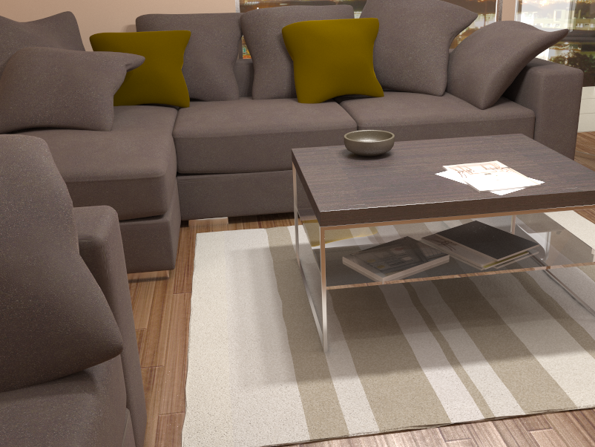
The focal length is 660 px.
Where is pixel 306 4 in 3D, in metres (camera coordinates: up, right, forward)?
(1.58, 0.06, 4.74)

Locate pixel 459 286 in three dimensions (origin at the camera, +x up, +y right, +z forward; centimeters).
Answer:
(-28, 71, 285)

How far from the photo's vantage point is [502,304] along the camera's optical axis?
2.70 meters

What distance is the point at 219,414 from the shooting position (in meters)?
2.10

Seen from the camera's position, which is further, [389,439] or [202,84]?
[202,84]

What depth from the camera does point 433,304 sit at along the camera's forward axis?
2731 millimetres

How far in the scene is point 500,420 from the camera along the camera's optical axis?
2029 mm

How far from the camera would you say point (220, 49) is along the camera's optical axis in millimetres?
4230

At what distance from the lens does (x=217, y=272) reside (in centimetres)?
309

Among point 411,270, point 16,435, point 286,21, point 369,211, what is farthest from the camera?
point 286,21

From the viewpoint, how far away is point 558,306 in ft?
8.74

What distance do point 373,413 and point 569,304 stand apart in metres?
1.10

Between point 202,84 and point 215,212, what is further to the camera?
point 202,84

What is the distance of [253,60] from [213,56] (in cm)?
26

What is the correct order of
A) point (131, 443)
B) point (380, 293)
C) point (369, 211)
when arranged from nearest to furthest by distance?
point (131, 443)
point (369, 211)
point (380, 293)

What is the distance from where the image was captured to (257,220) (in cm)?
374

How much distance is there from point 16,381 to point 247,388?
102 centimetres

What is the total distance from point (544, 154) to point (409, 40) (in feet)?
5.07

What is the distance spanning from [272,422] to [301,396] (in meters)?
0.15

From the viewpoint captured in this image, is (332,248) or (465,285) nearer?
(332,248)

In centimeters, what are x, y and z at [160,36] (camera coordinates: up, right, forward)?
(117, -85, 412)

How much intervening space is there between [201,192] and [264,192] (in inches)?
13.5

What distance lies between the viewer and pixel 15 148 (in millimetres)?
1534
